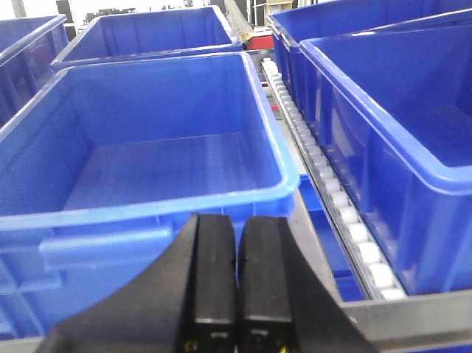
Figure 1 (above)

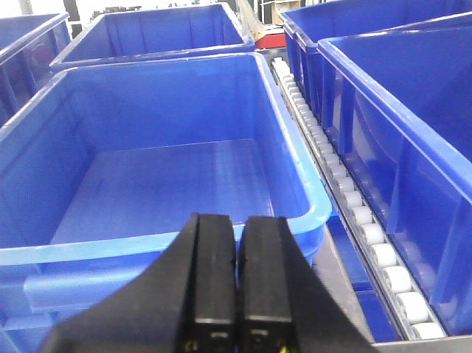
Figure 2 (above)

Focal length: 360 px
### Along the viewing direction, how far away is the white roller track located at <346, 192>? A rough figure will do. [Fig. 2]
54 cm.

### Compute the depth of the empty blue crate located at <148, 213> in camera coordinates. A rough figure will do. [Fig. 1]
28 cm.

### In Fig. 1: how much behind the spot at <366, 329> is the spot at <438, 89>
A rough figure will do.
34 cm.

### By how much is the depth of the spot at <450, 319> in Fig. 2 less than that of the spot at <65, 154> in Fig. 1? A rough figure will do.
25 cm.

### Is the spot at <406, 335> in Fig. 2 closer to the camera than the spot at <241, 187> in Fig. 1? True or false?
True.

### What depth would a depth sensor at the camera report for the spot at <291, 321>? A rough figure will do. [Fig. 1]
7 cm.

